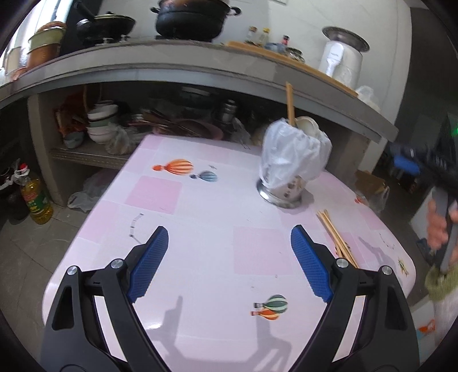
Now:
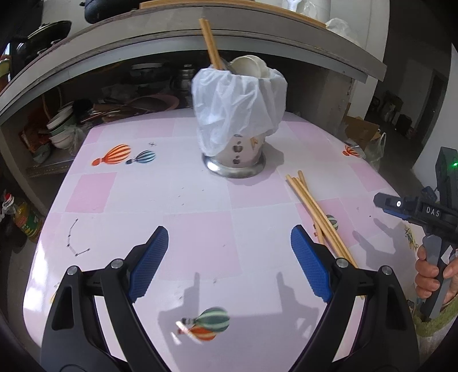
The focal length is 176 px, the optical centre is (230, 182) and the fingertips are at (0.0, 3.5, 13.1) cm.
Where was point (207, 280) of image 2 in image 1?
[270, 276]
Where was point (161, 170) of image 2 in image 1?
[224, 191]
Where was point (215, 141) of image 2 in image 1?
[279, 177]
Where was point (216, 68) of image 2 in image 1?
[291, 124]
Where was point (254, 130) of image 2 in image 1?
[308, 175]
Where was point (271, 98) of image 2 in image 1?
[322, 155]
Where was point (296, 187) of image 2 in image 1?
[324, 220]
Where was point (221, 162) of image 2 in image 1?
[274, 193]
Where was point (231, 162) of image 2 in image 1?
[283, 195]
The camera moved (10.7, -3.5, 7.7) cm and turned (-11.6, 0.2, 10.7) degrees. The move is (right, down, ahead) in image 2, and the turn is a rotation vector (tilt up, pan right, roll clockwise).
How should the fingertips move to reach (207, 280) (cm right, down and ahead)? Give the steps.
Same point in image 1: (270, 276)
Lens distortion: too large to triangulate
Depth ≈ 17.6 cm
Right of the camera ≈ -2.6 cm
Down from the camera ≈ 11.2 cm
From the fingertips = (right, down, depth) - fingertips = (-2.6, 11.2, 17.6) - (0.0, 3.5, 13.1) = (-2.6, 7.7, 4.5) cm
Between the fingers? no
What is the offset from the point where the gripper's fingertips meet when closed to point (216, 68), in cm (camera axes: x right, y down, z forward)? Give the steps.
Same point in image 1: (291, 124)
Lens distortion: too large to triangulate
Depth ≈ 20.4 cm
Right of the camera ≈ -1.9 cm
Down from the camera ≈ -15.4 cm
From the fingertips = (right, down, depth) - fingertips = (-1.9, -15.4, 20.4) - (0.0, 3.5, 13.1) = (-1.9, -18.9, 7.3) cm
Between the fingers? no
